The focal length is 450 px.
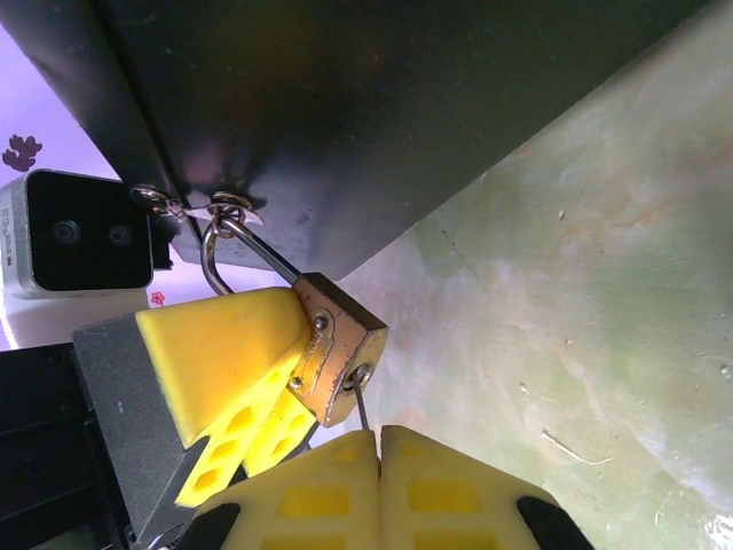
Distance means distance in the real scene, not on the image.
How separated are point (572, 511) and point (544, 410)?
0.03m

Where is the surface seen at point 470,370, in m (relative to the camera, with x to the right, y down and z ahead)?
(0.039, 0.037, 0.175)

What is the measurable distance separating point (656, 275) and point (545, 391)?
1.99 inches

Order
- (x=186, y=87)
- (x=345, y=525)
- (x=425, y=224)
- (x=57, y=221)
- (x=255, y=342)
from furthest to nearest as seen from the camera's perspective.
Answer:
(x=425, y=224) → (x=57, y=221) → (x=255, y=342) → (x=186, y=87) → (x=345, y=525)

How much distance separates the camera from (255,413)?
0.367ft

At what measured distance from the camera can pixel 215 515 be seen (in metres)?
0.06

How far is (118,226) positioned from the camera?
6.45 inches

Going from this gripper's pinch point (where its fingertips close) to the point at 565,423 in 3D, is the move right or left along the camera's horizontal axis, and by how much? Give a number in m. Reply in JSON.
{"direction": "right", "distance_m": 0.053}

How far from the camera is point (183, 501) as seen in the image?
11.2cm

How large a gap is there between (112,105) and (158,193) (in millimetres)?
47

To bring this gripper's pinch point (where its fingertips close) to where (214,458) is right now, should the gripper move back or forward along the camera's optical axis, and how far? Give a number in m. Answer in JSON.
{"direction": "forward", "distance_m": 0.019}

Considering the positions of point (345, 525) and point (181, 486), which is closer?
point (345, 525)

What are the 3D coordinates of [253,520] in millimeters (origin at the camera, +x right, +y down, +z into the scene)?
(-16, 33, 59)

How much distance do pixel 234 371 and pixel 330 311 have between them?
0.085 ft

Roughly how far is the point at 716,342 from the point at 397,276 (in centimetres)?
17.2

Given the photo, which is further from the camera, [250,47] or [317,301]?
[317,301]

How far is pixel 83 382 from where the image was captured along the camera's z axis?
0.445ft

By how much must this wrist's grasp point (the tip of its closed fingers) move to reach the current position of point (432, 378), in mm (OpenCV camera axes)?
(28, 12, 116)

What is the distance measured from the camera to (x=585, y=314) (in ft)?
0.39

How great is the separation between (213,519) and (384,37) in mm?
74

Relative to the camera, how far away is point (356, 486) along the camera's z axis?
0.07 metres

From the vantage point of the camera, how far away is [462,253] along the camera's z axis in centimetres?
18.0

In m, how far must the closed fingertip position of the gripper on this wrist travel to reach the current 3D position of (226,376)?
0.04

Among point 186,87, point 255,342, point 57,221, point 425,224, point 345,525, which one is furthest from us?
point 425,224

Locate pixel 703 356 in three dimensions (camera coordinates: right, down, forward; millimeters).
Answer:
(66, 16, 87)

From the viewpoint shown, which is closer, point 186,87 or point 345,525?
point 345,525

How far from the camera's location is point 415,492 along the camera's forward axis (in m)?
0.07
